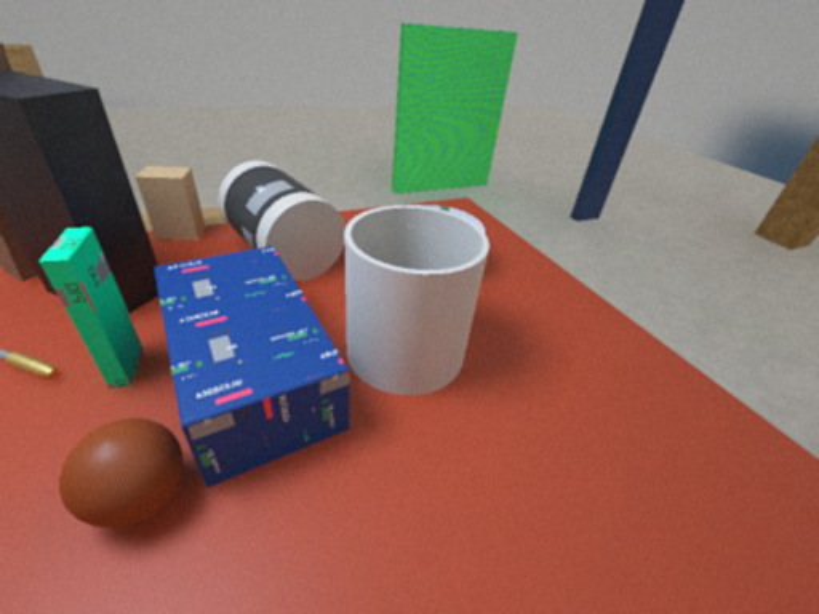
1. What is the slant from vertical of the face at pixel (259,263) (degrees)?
90 deg
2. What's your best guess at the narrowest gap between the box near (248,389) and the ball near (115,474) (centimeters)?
0.5 cm
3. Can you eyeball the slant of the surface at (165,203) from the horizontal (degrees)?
90 deg
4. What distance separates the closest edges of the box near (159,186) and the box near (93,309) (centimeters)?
14.5 cm
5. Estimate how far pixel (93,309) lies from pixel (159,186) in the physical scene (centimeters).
17.7 cm
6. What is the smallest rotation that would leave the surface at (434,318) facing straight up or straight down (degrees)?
90 deg
